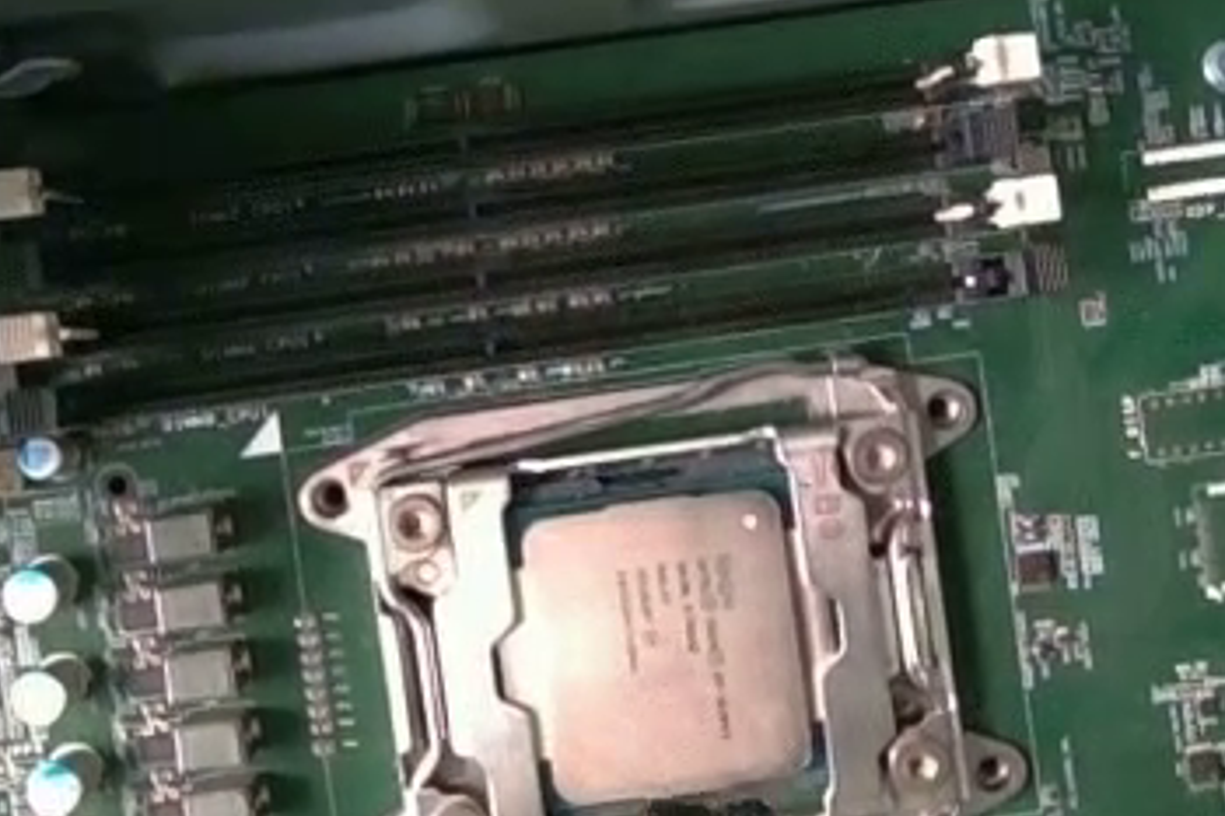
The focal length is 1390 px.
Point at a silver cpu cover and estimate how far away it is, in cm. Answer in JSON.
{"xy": [666, 590], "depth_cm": 20.4}
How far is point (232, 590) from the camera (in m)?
0.209
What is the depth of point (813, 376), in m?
0.209
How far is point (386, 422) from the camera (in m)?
0.211
